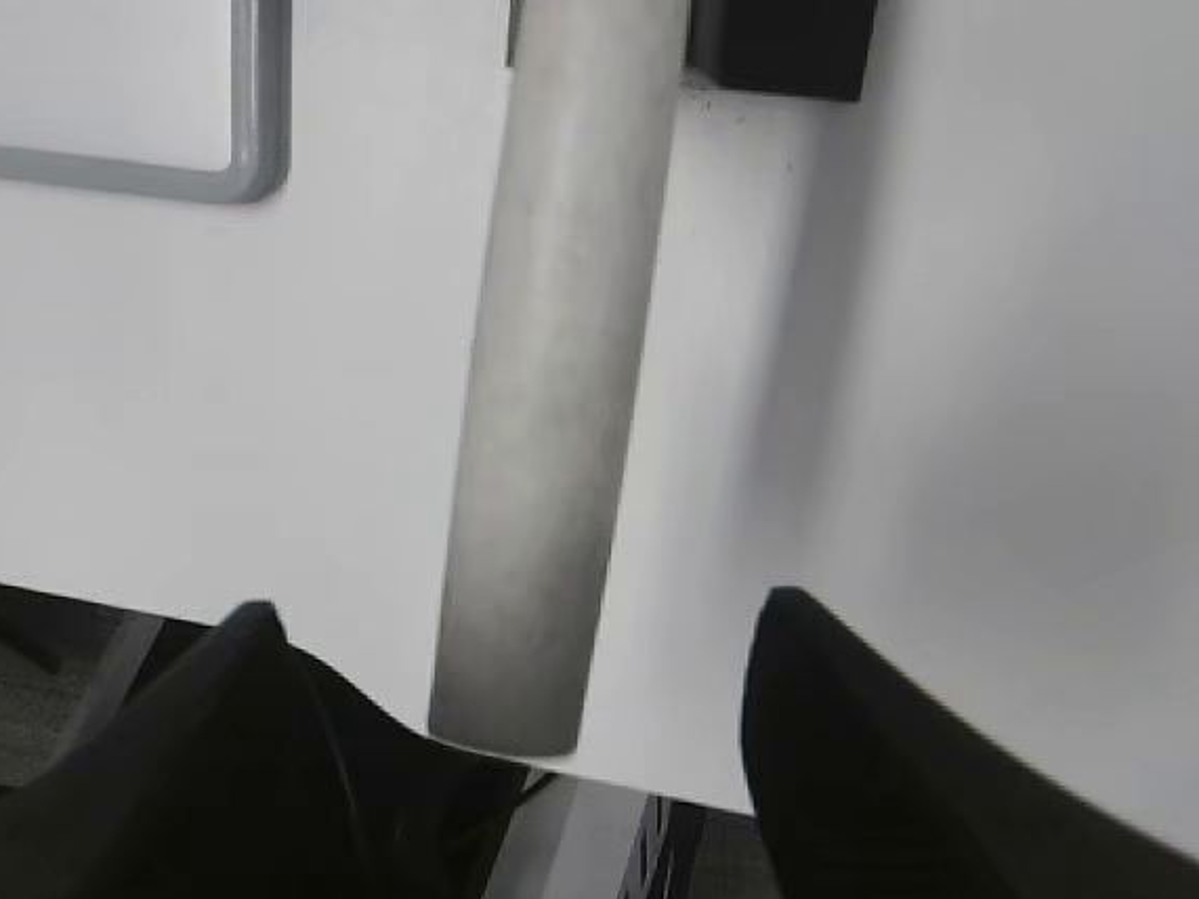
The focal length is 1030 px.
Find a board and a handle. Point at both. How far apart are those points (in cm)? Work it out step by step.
Board: pixel (257, 156), depth: about 25.4 cm
Handle: pixel (561, 400), depth: about 10.8 cm
Difference in the image plane: about 9.8 cm
Depth difference = 25.4 - 10.8 = 14.6 cm
Distance = sqrt(difference in the image plane^2 + depth difference^2) = sqrt(9.8^2 + 14.6^2) = 17.6 cm
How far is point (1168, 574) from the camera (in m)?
0.25
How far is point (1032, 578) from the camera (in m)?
0.25
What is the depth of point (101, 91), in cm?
25.8
